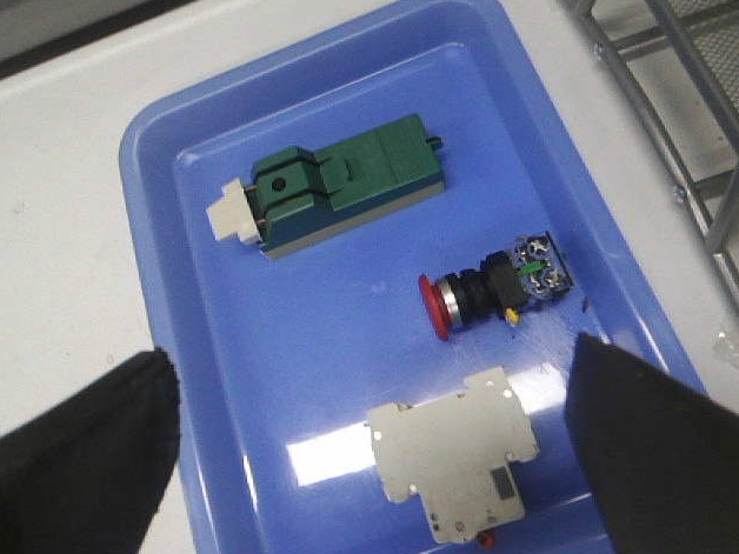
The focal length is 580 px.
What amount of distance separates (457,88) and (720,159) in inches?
6.25

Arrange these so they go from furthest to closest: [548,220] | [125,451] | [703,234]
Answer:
[548,220] > [703,234] > [125,451]

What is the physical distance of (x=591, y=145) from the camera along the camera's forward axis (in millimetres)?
346

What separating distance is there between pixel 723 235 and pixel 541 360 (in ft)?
0.358

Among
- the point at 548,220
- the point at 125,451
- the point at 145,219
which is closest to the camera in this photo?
the point at 125,451

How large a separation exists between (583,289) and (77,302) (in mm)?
319

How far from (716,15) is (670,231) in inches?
5.24

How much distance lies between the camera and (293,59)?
0.362m

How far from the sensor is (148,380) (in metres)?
0.096

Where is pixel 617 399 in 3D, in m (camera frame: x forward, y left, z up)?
(0.094, -0.040, -0.020)

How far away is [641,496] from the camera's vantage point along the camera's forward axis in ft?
0.289

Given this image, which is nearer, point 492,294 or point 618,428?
point 618,428

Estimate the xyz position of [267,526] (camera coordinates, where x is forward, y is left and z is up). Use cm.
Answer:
(32.3, 5.5, -13.5)

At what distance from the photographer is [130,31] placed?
43.9cm

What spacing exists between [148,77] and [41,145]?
0.094m

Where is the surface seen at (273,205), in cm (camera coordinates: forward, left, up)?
(32.1, 5.4, 4.0)

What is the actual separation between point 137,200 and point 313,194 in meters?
0.124

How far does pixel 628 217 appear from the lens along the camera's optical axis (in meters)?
0.330

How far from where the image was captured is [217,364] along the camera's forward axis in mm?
351

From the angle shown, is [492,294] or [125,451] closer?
[125,451]

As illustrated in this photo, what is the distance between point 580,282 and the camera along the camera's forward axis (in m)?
0.320

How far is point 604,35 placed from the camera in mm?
339
